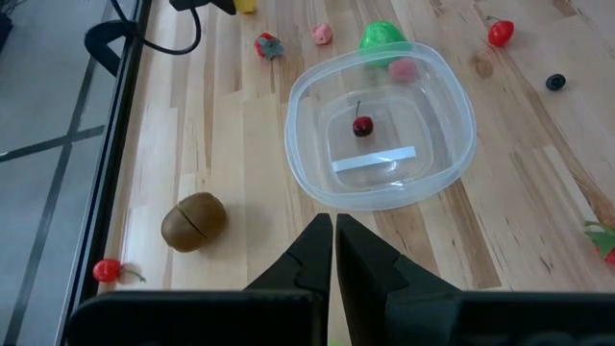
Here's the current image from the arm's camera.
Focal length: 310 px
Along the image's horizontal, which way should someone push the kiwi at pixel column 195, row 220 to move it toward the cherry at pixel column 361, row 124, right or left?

right

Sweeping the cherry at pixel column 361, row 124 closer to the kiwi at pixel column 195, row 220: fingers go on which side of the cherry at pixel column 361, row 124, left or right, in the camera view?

right

